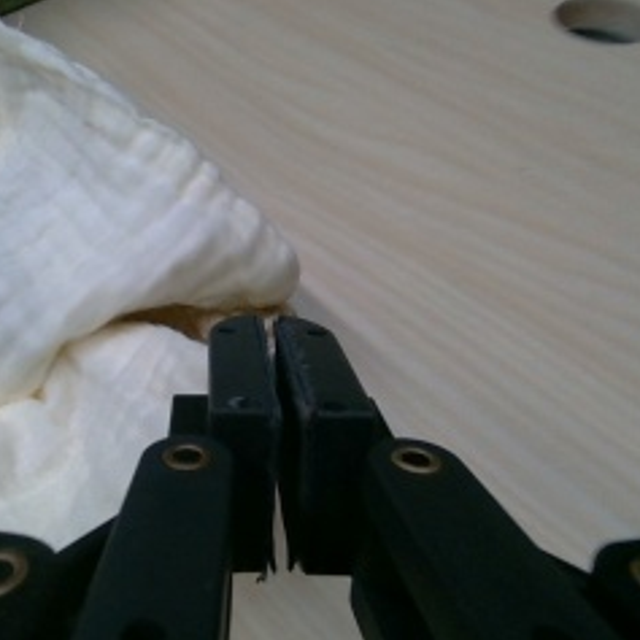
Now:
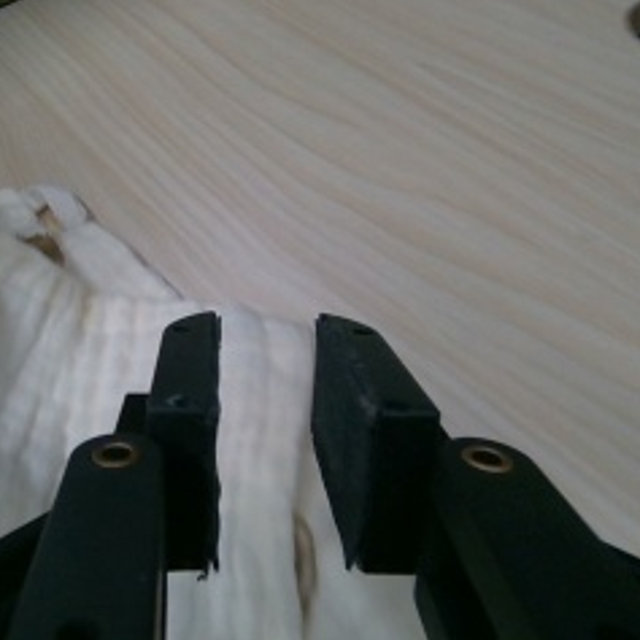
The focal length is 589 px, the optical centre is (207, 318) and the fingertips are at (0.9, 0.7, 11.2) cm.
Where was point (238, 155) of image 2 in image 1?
[242, 114]
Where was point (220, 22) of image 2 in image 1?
[220, 16]
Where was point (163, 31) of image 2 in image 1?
[173, 23]
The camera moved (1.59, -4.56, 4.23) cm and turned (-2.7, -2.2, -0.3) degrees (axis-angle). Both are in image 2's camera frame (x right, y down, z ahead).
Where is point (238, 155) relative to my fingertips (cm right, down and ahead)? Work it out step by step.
In image 1: (242, 114)
Lens distortion: small
Corrected for the turn = (242, 114) rotated by (2.7, 2.2, 0.3) degrees = (267, 82)
Disparity in y = 82 − 155 = -73 px
Pixels from centre = 82 − 318 = -236 px
Depth = (focal length × move down − pixels from centre × move ahead) ÷ disparity = (589 × (-4.56) − (-236) × 4.23) ÷ (-73) = (-2685.84 − (-998.28)) ÷ (-73) = -1687.56 ÷ (-73) = 23.1 cm
Right of the camera = (x − centre x) × depth ÷ focal length = (238 − 207) × 23.1 ÷ 589 = 1.2 cm
Down from the camera = (y − centre y) × depth ÷ focal length = (155 − 318) × 23.1 ÷ 589 = -6.4 cm
From the fingertips = (right, down, depth) − fingertips = (1.2, -6.4, 23.1) − (0.9, 0.7, 11.2) = (0.3, -7.1, 11.9) cm
Between the fingers? no
